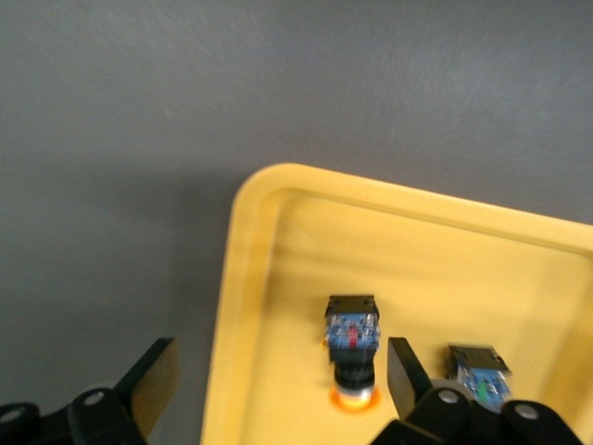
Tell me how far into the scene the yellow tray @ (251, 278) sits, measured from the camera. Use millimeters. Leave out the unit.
245
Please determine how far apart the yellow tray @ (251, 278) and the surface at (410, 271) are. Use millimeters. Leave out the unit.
110
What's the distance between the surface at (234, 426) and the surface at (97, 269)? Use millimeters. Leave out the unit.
169
